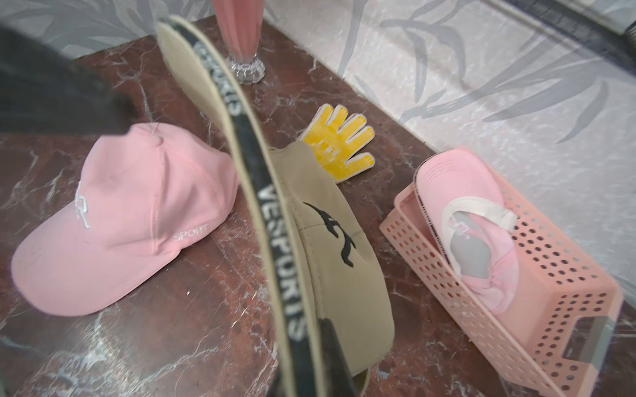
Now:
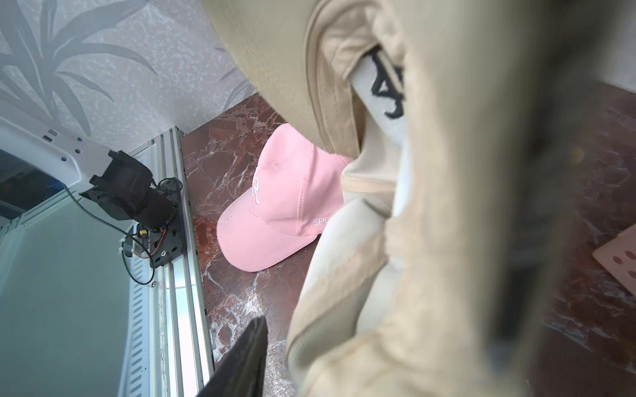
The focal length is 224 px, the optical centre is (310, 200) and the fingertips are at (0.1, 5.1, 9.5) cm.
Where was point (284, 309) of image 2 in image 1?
[145, 342]
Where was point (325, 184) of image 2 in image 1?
[184, 198]
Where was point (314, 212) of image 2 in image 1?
[173, 227]
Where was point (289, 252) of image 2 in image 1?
[144, 276]
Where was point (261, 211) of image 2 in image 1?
[95, 236]
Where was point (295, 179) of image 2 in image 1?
[143, 196]
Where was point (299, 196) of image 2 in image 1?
[151, 215]
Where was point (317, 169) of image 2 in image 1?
[172, 183]
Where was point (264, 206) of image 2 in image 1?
[99, 229]
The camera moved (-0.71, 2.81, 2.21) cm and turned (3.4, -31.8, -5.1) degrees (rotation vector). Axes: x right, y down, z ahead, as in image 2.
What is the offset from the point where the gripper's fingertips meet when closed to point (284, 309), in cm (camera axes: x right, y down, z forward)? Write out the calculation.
Match in image 1: (145, 342)
Lens distortion: small, but non-square pixels can throw off triangulation
Estimated depth ≈ 31.6 cm
Right of the camera ≈ -3.8 cm
Down from the camera ≈ 14.4 cm
From the fingertips = (right, down, depth) - fingertips = (-3.8, 14.4, 31.6) - (0.1, 5.1, 9.5) = (-3.9, 9.3, 22.1) cm
If I closed now, would that point be between the fingertips? no
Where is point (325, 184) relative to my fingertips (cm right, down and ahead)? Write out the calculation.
Match in image 1: (184, 198)
Lens distortion: small
Corrected for the turn = (184, 198) rotated by (-3.4, 31.8, 5.1) degrees = (319, 206)
Disparity in y = 206 - 184 = 22 px
Pixels from centre = 206 - 200 = 6 px
Depth = (focal length · move down - pixels from centre · move ahead) / disparity = (224 · 2.81 - 6 · 2.21) / 22 = (629.44 - 13.26) / 22 = 616.18 / 22 = 28.0 cm
Right of the camera ≈ 1.9 cm
Down from the camera ≈ -1.8 cm
From the fingertips = (right, down, depth) - fingertips = (1.9, -1.8, 28.0) - (0.1, 5.1, 9.5) = (1.8, -6.9, 18.5) cm
If I closed now, would that point be between the fingertips? no
